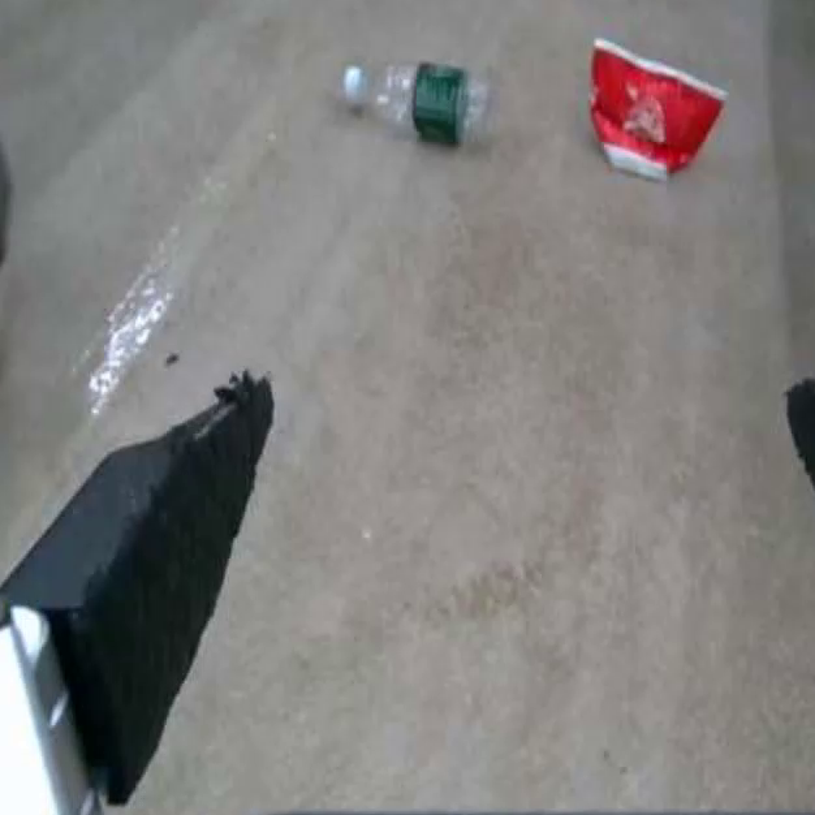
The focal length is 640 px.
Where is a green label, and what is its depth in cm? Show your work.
Pixel: (438, 85)
Edges: (414, 100), (464, 107)
Size in the image = sqrt((464 - 414)**2 + (107 - 100)**2) = 50 px
Real size ~ 5.7 cm
Depth = focal length * real size / size in the image = 640 * 5.7 / 50 = 73.0 cm
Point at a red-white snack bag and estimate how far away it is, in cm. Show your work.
Pixel: (655, 113)
Edges: (592, 96), (703, 141)
Size in the image = sqrt((703 - 592)**2 + (141 - 96)**2) = 120 px
Real size ~ 13.8 cm
Depth = focal length * real size / size in the image = 640 * 13.8 / 120 = 73.6 cm
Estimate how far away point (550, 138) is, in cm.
79.3
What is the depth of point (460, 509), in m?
0.510
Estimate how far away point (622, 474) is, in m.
0.545
